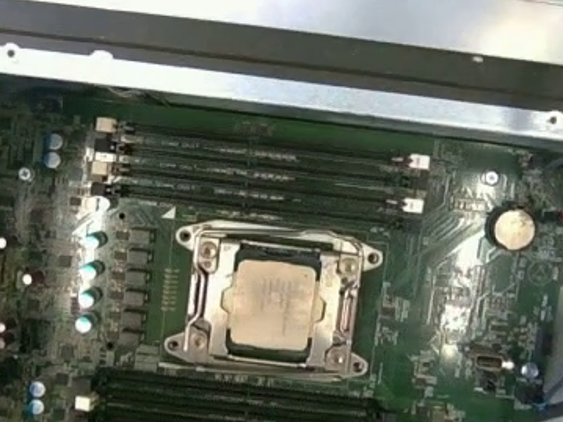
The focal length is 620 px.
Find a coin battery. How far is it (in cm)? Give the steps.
Position in the image: (513, 225)
Edge pixels: (485, 227), (535, 227)
Apparent size = 535 − 485 = 50 px
Real size ≈ 2.4 cm
Distance = focal length × real size / apparent size = 620 × 2.4 / 50 = 29.8 cm
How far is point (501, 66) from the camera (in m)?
0.156
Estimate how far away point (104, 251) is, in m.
0.314
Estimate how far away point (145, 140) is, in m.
0.307
